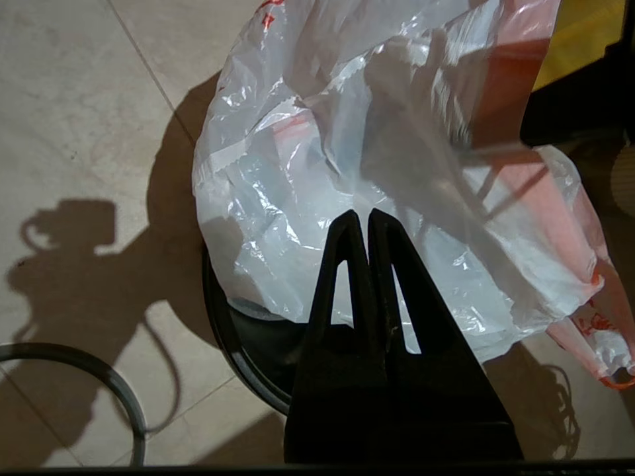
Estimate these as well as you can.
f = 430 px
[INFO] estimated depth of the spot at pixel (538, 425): 77.3 cm
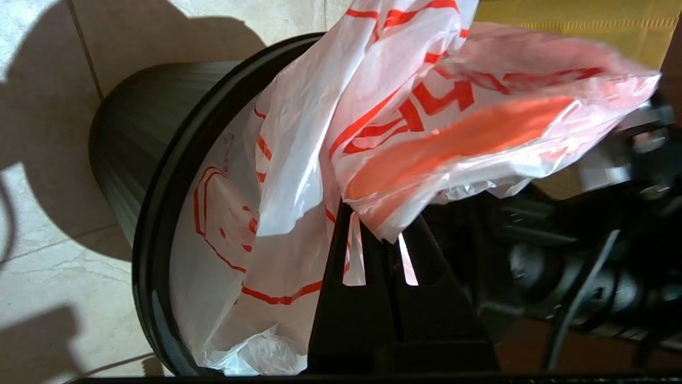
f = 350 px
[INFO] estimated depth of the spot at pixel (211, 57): 41.4 cm
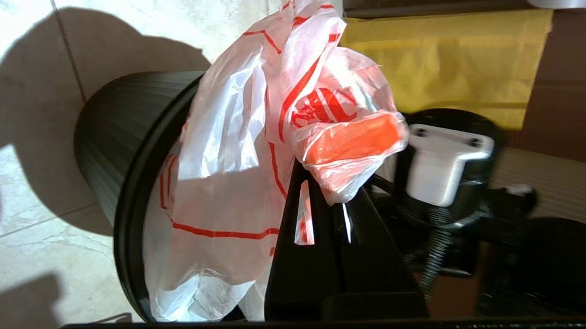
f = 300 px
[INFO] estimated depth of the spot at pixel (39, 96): 33.4 cm
